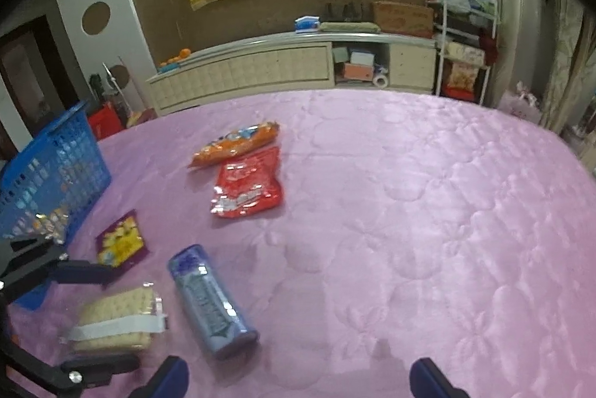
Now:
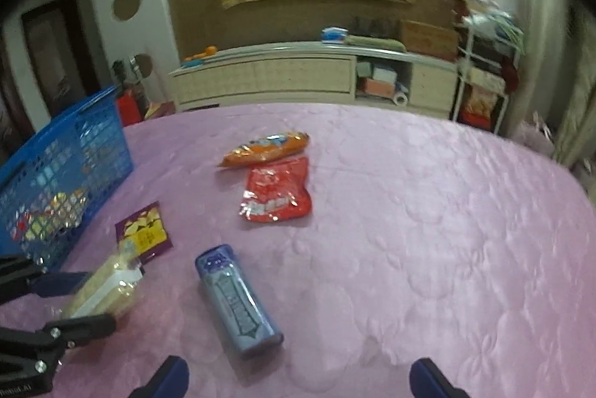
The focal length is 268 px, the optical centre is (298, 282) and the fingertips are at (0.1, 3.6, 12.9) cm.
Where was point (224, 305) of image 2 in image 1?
[196, 306]
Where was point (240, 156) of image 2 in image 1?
[209, 153]
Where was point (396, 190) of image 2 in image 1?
[373, 168]
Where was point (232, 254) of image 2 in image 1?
[204, 253]
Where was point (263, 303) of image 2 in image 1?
[236, 300]
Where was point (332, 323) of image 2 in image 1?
[309, 315]
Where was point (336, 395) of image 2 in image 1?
[319, 390]
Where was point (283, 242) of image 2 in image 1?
[255, 235]
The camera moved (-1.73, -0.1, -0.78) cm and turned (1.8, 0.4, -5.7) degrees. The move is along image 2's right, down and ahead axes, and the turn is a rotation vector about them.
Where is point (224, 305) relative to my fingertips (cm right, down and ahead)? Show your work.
Match in image 1: (196, 306)
Lens distortion: too large to triangulate
Depth by eye ≈ 15.3 cm
Right of the camera = (x - centre x) * depth / focal length = (224 - 298) * 15.3 / 268 = -4.2 cm
Down from the camera = (y - centre y) * depth / focal length = (305 - 282) * 15.3 / 268 = 1.3 cm
From the fingertips = (right, down, depth) - fingertips = (-4.2, 1.3, 15.3) - (0.1, 3.6, 12.9) = (-4.3, -2.3, 2.4) cm
Would the fingertips close on that exact spot? no
